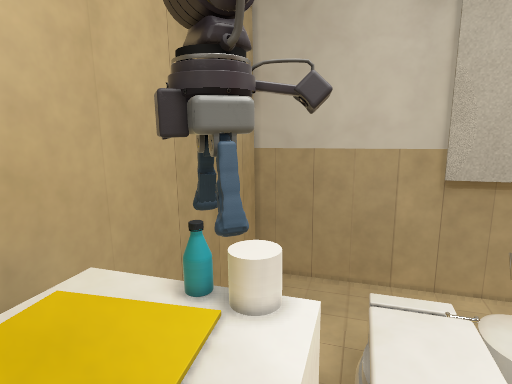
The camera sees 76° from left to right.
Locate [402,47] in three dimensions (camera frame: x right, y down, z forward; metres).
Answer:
(0.976, -0.963, 2.165)

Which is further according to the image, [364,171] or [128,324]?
[364,171]

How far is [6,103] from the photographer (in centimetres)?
78.9

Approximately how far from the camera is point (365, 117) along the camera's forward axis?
2315mm

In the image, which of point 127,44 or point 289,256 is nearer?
point 127,44

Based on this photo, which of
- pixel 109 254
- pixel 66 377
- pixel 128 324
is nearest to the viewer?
pixel 66 377

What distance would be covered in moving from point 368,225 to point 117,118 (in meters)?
1.936

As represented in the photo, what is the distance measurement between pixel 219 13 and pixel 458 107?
89.70 inches

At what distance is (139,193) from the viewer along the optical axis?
1.280m

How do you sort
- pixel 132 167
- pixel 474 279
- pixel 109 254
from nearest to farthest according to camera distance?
1. pixel 109 254
2. pixel 132 167
3. pixel 474 279

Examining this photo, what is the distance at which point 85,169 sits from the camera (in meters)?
1.024

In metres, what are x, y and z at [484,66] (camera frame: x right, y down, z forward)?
(1.387, -0.762, 1.973)

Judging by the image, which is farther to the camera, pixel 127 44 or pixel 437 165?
pixel 437 165

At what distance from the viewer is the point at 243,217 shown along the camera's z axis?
0.781ft

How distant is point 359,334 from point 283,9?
2.243 metres

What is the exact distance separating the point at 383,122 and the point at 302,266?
4.191 feet

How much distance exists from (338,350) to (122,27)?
183.7 cm

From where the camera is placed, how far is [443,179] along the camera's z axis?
7.336ft

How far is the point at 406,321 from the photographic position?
3.852 ft

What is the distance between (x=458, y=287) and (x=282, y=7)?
2384 millimetres

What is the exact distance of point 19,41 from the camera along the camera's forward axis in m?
0.811

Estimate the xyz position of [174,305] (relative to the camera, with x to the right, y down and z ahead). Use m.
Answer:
(-0.161, 0.224, 0.643)

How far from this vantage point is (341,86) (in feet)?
7.631
